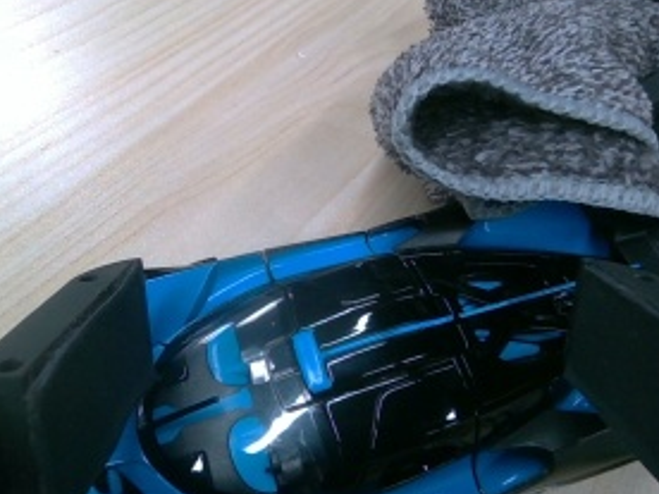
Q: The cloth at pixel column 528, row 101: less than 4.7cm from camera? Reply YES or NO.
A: NO
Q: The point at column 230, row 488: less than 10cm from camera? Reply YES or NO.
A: YES
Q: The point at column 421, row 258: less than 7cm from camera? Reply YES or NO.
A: NO
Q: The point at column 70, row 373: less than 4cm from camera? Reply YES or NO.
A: NO
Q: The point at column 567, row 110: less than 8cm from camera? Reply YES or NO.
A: NO
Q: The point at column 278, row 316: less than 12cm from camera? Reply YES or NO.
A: YES
